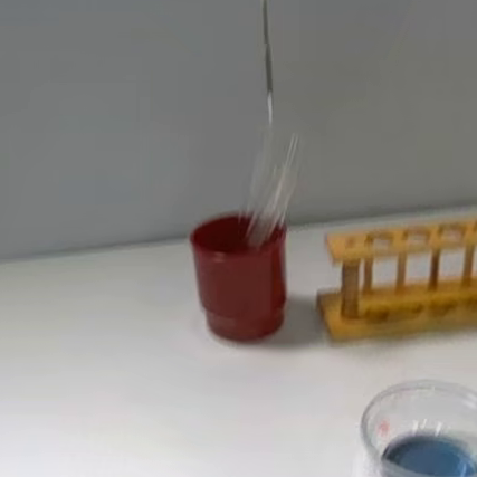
longest extent of the dark red cup:
10.9 centimetres
the dark red cup measured width:
7.3 centimetres
